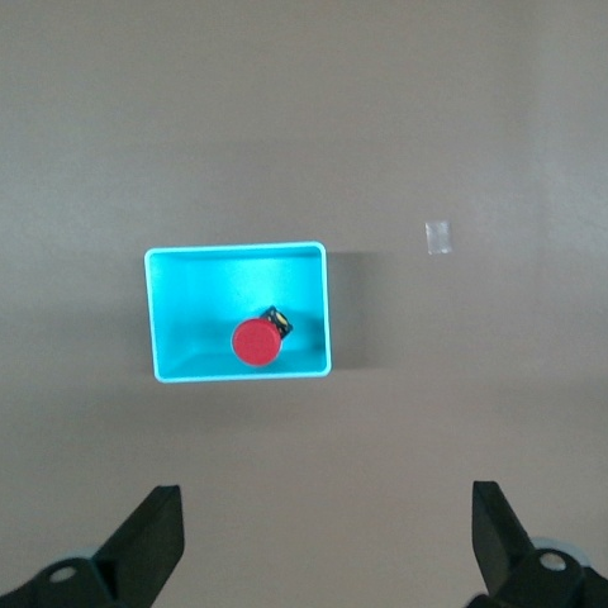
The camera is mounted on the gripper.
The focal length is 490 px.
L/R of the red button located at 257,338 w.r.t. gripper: left
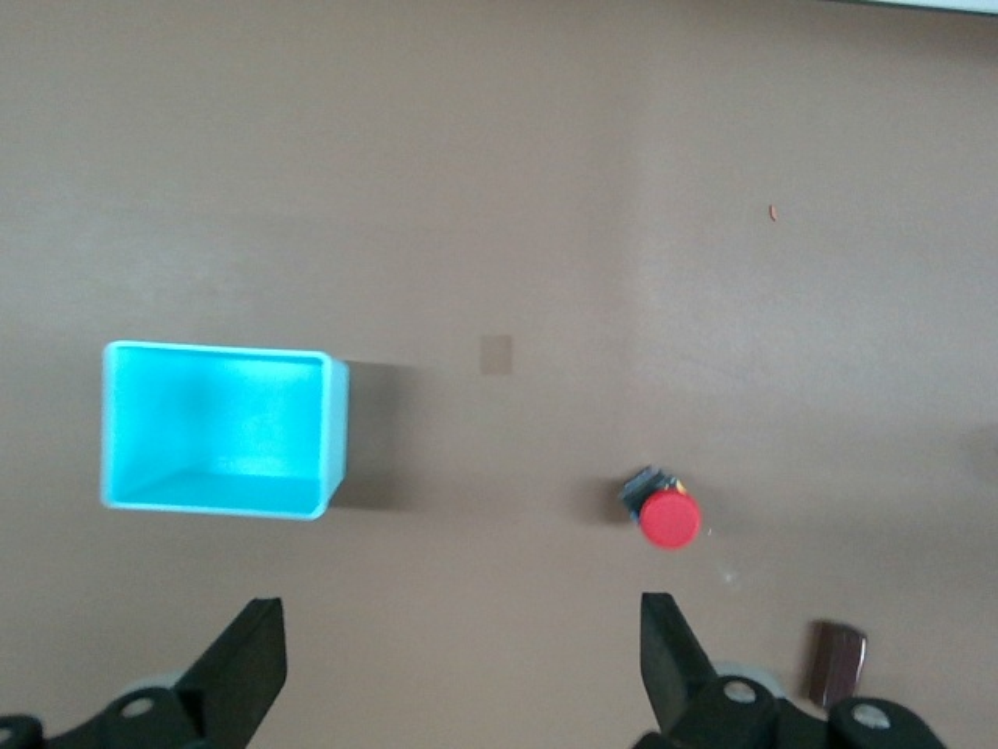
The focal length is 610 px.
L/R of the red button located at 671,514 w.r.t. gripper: right
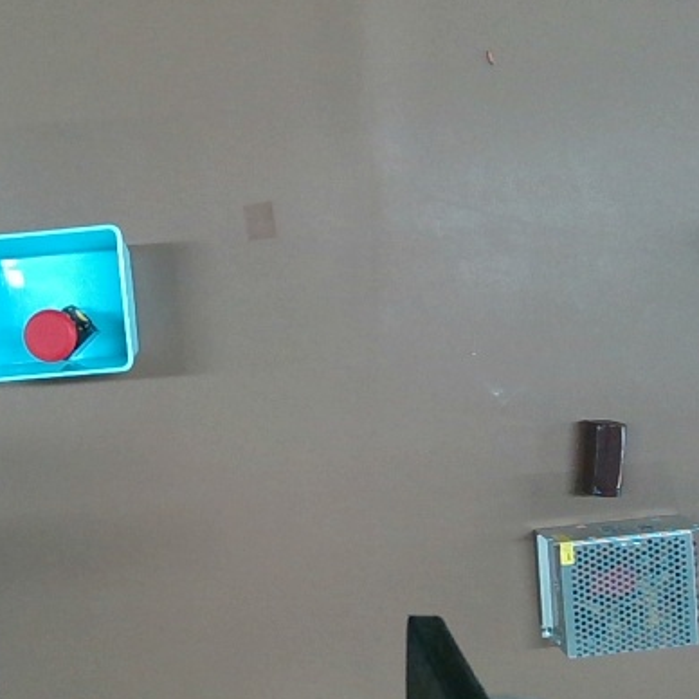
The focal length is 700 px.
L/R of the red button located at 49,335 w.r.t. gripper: left
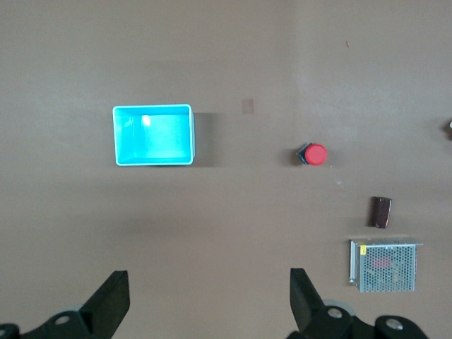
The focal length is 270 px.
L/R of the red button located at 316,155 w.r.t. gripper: right
